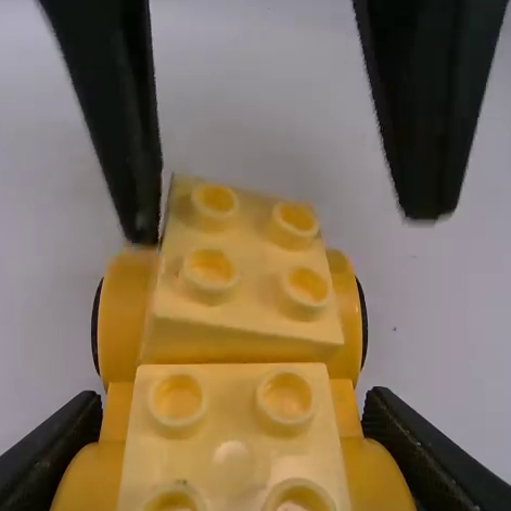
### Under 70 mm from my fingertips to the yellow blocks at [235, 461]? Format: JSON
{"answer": true}

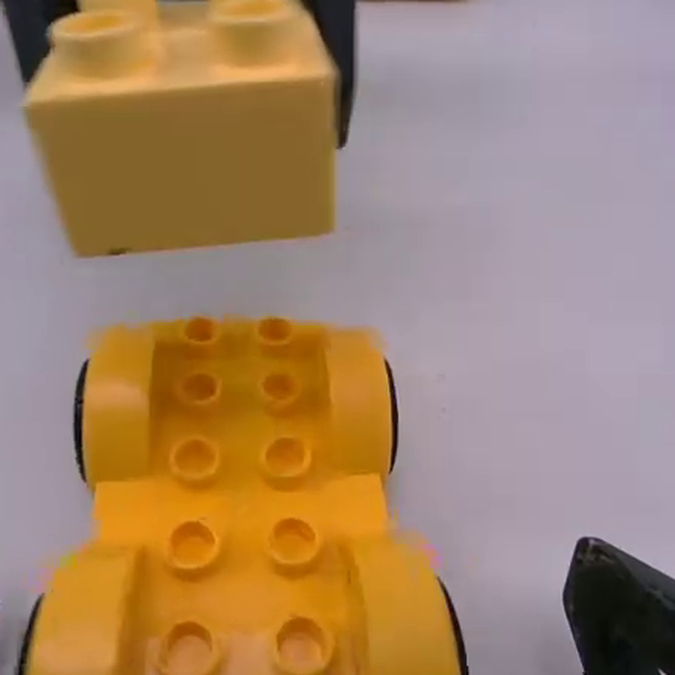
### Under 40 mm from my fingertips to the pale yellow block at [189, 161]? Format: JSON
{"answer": false}

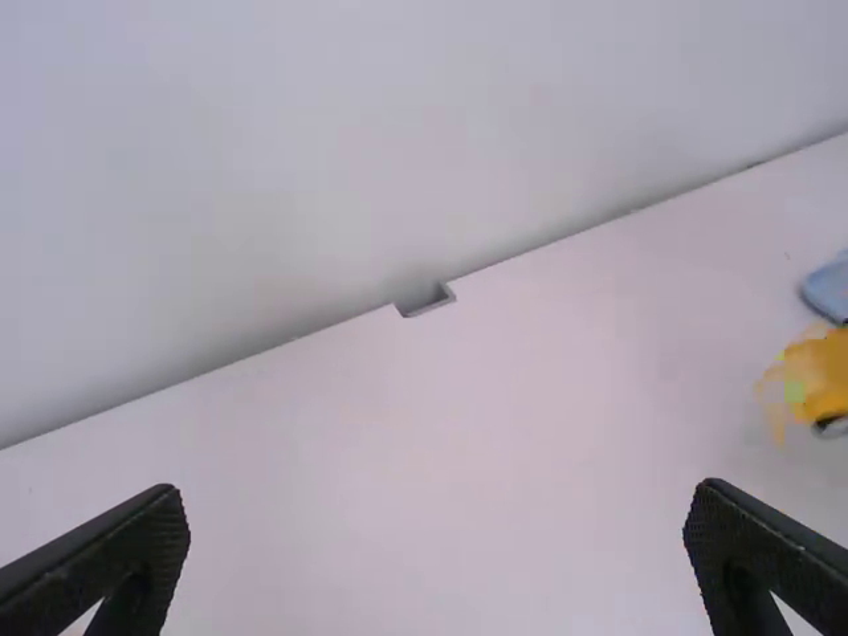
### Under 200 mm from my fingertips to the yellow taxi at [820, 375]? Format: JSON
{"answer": false}

